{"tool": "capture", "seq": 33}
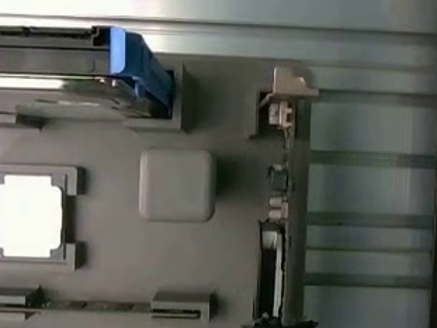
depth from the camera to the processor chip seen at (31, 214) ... 34.2 cm
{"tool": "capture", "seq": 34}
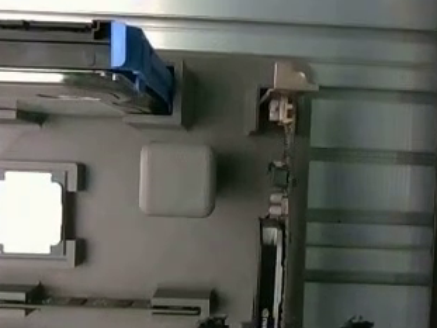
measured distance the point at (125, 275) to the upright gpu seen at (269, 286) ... 11.5 cm
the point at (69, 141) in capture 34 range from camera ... 35.5 cm
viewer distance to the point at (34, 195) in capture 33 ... 34.2 cm
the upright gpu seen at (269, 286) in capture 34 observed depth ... 27.6 cm
